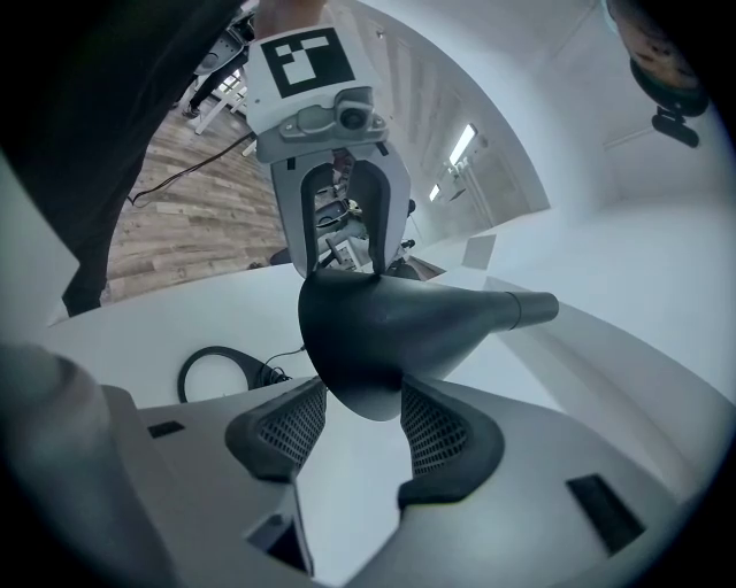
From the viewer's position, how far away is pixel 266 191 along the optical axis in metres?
1.884

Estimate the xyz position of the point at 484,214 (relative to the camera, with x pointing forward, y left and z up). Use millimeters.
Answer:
(2459, -1986, 1331)

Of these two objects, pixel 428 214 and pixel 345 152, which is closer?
pixel 345 152

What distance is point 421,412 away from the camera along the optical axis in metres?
0.081

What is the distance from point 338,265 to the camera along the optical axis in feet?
4.898

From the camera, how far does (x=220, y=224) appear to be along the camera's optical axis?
108.6cm

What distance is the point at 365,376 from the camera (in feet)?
0.317

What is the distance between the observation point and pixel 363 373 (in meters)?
0.094

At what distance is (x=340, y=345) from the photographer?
95mm

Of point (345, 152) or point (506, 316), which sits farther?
point (506, 316)

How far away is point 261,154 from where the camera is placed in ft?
0.313

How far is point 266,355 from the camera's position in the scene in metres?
0.334

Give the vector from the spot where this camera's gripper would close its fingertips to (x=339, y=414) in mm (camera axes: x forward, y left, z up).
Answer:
(364, 78, -323)

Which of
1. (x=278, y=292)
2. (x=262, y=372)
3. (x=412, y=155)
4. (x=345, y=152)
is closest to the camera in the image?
(x=345, y=152)

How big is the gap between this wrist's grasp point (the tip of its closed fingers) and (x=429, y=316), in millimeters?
65

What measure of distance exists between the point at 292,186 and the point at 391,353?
137mm

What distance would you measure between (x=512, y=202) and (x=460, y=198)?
169.2 cm

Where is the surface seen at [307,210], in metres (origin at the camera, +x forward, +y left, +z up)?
(0.120, 0.045, 0.062)

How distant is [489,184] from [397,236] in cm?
350.4

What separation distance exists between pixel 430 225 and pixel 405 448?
5.417 metres

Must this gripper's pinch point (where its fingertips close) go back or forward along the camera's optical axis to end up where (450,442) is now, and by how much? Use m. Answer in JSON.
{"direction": "back", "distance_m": 0.052}

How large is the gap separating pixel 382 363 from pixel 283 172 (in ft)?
0.498

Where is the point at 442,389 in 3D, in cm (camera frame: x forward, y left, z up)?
(8.0, -3.9, -5.1)

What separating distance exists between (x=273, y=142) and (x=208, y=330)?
12.21 inches

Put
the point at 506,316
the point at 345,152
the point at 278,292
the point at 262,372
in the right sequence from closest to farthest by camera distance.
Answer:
the point at 345,152 < the point at 506,316 < the point at 262,372 < the point at 278,292

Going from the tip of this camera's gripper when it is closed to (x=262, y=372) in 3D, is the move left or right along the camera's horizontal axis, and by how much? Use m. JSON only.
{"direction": "left", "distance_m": 0.201}

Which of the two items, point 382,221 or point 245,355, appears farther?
point 245,355
